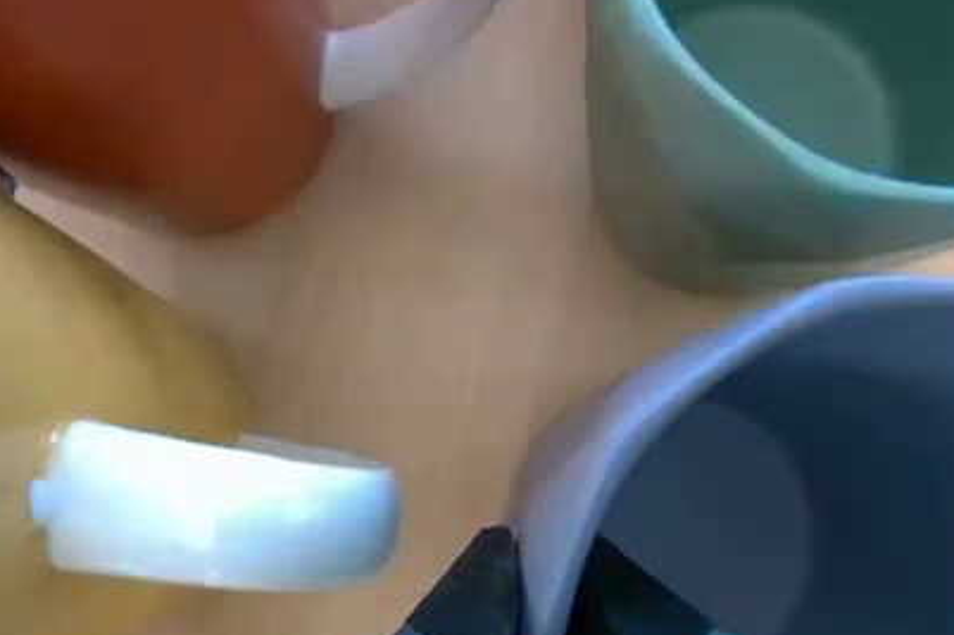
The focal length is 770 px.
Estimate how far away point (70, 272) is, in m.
0.107
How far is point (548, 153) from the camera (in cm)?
18.5
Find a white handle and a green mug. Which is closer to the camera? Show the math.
White handle: pixel (265, 512), depth ≈ 8.3 cm
Green mug: pixel (836, 124), depth ≈ 18.3 cm
Compare the depths: 8.3 < 18.3
Answer: white handle
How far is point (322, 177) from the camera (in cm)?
18.8
